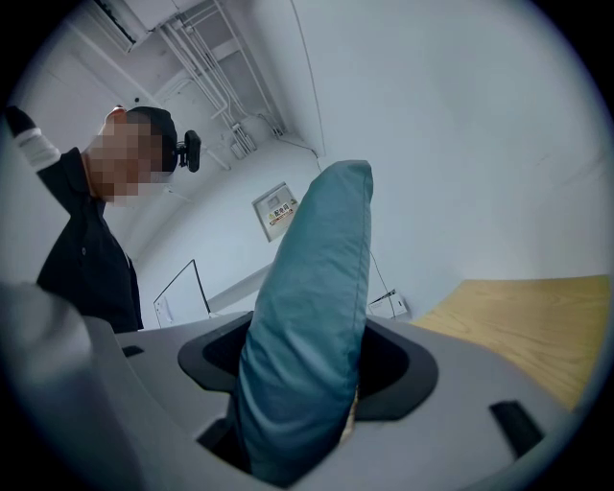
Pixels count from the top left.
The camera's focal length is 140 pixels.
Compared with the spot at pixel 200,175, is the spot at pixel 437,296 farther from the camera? No.
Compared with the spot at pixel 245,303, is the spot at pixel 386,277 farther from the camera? No.
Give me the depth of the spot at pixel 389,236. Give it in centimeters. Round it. 106 cm.
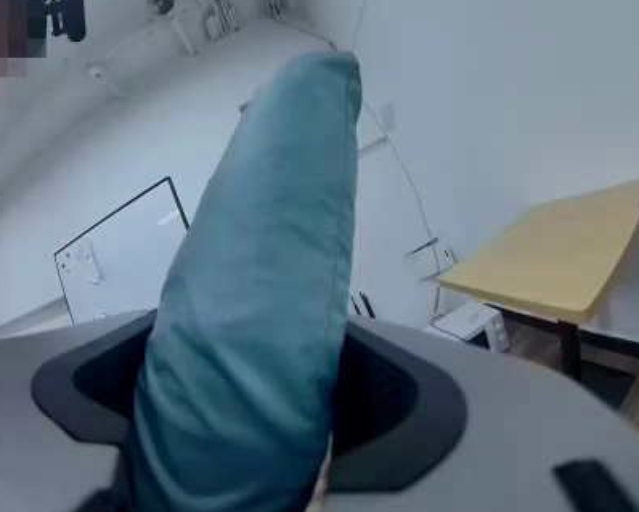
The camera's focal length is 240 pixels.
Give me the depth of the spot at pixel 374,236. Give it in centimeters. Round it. 173 cm.
